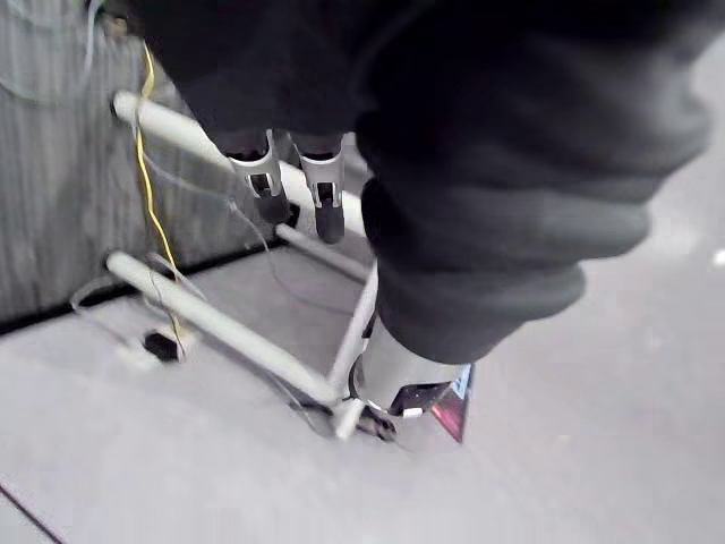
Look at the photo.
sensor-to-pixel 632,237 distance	8.6 centimeters.
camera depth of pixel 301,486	59.4 centimeters.
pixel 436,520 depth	63.8 centimeters.
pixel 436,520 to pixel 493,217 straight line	73.5 centimeters.
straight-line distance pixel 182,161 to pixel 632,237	112.9 centimeters.
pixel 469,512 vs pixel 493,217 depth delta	60.4 centimeters.
